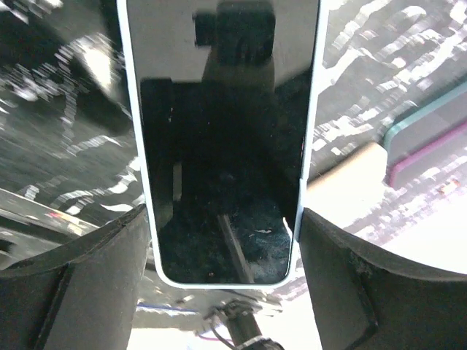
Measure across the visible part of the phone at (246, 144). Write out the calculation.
Physical size ≈ 7.3 cm
Edge pixels: (137, 144), (311, 144)
Apparent size = 311 - 137 = 174 px
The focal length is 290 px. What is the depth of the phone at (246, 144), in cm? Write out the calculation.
Distance from the camera = focal length * physical size / apparent size = 290 * 7.3 / 174 = 12.2 cm
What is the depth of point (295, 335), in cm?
80.1
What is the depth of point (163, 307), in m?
0.40
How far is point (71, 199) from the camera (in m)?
0.18
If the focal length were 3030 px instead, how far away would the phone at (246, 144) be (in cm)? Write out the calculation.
Distance from the camera = focal length * physical size / apparent size = 3030 * 7.3 / 174 = 127.1 cm
